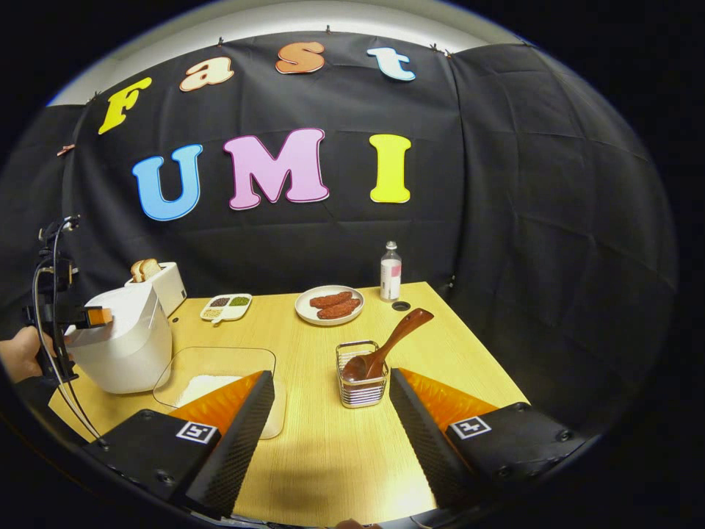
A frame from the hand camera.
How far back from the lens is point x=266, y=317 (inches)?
The depth of point x=266, y=317 is 25 inches.
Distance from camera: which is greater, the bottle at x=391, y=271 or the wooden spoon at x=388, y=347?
Seen from the camera, of the bottle at x=391, y=271 and the wooden spoon at x=388, y=347 the further one is the bottle.
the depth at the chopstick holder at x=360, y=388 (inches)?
The depth of the chopstick holder at x=360, y=388 is 13 inches.
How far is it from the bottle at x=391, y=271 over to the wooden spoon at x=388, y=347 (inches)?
A string stretched from the bottle at x=391, y=271 to the wooden spoon at x=388, y=347 would measure 14 inches.
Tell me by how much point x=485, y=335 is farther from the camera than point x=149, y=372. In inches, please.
The front-to-back separation from point x=149, y=372 back to point x=485, y=335 is 24 inches.
